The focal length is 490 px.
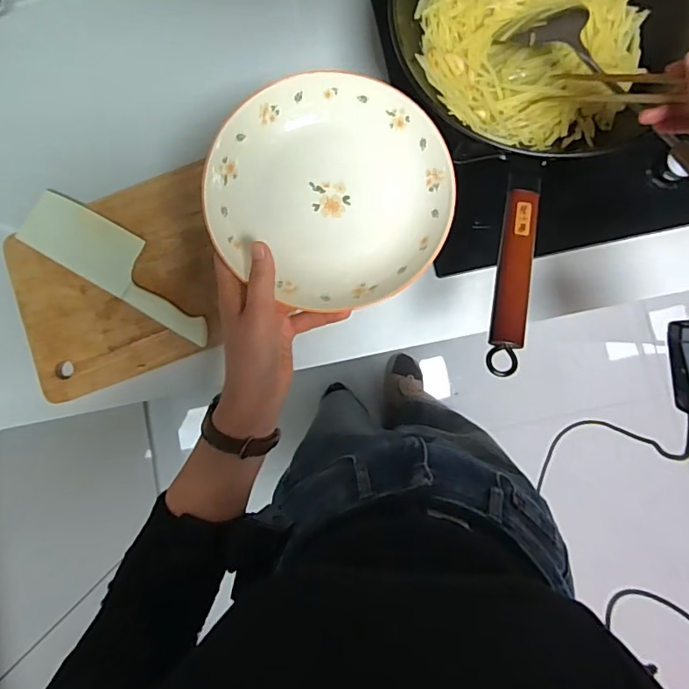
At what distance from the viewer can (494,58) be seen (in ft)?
1.856

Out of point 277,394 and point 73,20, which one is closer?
point 277,394

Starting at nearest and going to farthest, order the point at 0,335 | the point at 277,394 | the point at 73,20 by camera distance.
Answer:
the point at 277,394 → the point at 73,20 → the point at 0,335

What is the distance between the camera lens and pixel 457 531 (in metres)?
0.453

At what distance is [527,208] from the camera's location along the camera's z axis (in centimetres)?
47.2

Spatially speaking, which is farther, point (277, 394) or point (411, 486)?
point (411, 486)

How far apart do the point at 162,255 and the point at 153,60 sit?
794 mm

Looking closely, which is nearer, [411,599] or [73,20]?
[411,599]

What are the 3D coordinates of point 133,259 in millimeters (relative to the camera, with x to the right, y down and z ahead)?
(-287, -118, 643)

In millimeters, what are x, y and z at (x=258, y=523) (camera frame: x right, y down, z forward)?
(-71, 140, 420)

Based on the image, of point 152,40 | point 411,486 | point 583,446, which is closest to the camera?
point 411,486

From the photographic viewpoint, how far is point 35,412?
4.432ft

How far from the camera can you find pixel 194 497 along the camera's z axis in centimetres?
40.7

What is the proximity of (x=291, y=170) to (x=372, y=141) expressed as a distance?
77 mm

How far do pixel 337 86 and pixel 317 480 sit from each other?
0.414 metres

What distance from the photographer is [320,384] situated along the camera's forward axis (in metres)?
1.708

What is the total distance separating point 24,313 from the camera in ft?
2.134

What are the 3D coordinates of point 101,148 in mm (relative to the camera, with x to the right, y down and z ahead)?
(-633, -513, 1190)

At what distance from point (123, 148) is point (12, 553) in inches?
38.16

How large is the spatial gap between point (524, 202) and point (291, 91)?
0.802ft

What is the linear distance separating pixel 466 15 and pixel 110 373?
638mm

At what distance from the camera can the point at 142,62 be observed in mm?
1120

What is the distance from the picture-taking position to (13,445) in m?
0.975
